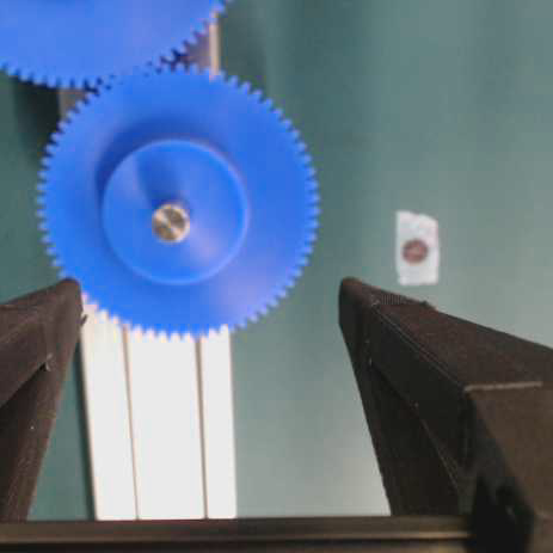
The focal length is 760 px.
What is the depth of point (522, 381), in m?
0.099
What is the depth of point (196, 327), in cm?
28.1
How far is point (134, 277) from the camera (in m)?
0.276
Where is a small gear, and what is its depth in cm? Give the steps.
Position in the image: (179, 209)
Endpoints: (40, 201), (317, 201)
Size in the image = 317 - 40 = 277 px
Real size ≈ 9.9 cm
Distance from the camera = focal length * real size / size in the image = 760 * 9.9 / 277 = 27.2 cm
